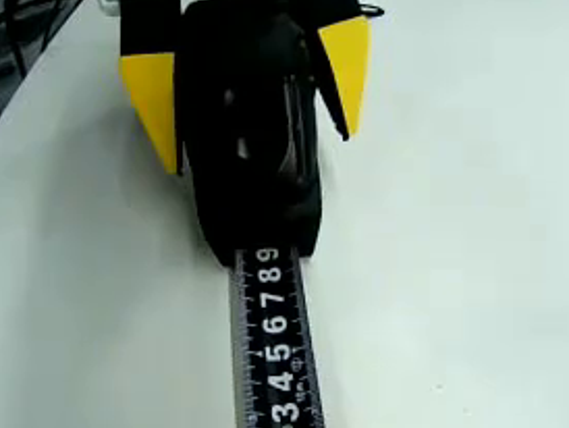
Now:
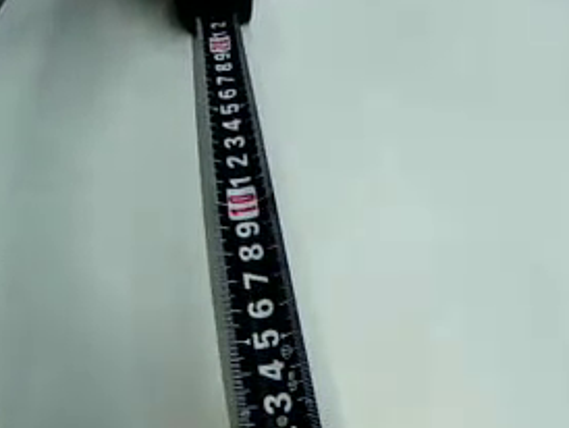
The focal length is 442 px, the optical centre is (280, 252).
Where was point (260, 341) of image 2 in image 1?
moved
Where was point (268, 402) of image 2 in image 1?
moved
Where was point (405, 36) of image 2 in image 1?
[527, 289]
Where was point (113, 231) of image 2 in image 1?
out of view
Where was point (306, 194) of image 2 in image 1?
out of view
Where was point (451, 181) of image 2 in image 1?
out of view
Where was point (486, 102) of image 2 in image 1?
out of view
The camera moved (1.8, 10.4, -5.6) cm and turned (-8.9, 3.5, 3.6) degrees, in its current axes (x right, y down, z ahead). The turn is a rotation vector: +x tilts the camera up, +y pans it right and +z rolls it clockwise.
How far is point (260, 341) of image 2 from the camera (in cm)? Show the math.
Match in image 1: it moved, so can't triangulate
Depth by eye ≈ 13.5 cm
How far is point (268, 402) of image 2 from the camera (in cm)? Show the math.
Match in image 1: it moved, so can't triangulate
Depth by eye ≈ 12.5 cm
